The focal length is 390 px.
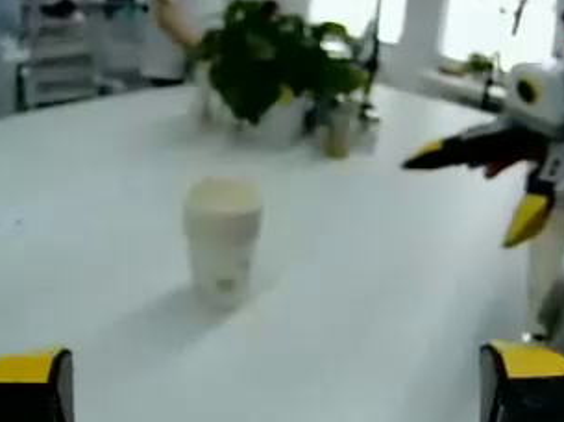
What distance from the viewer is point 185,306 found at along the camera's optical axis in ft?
1.21

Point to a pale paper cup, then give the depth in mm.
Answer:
(220, 235), 327 mm

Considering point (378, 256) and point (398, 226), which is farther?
point (398, 226)

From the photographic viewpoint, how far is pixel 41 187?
0.54 m

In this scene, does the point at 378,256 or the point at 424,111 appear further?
the point at 424,111

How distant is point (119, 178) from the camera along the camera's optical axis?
60.6 cm

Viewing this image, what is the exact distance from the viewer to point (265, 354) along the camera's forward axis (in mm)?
328

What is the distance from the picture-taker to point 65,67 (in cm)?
215.8

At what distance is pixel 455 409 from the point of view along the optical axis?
279 mm

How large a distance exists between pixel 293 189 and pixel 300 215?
0.09 m

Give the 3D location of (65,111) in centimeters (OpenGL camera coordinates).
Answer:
(-59.0, 26.3, -93.4)

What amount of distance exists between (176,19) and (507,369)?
4.982ft

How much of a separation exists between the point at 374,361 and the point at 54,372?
0.30m

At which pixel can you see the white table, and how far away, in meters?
(12,285), 0.339 meters

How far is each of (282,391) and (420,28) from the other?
547.5 centimetres

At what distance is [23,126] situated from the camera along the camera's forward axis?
0.80 meters

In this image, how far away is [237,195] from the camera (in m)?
0.36

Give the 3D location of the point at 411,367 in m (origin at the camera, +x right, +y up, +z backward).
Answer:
(0.117, -0.142, -0.324)

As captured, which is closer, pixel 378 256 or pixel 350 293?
pixel 350 293

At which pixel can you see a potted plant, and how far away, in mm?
(280, 65), 709 mm
